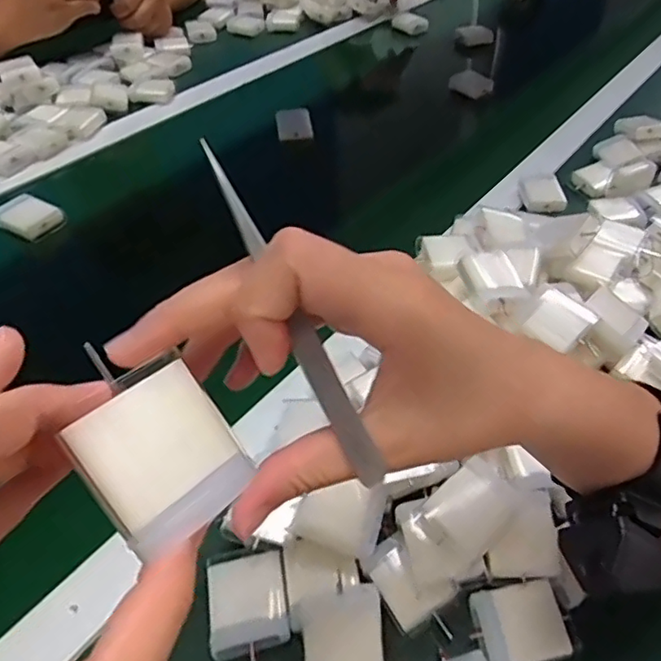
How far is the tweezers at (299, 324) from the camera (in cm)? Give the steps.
Edge pixels: (200, 142), (378, 484)
Physical size parallel to the image plane ~ 11.9 cm
Size in the image = sqrt((378 - 200)**2 + (484 - 142)**2) = 386 px
Focal length ~ 600 px
Depth = focal length * physical size / size in the image = 600 * 11.9 / 386 = 18.5 cm
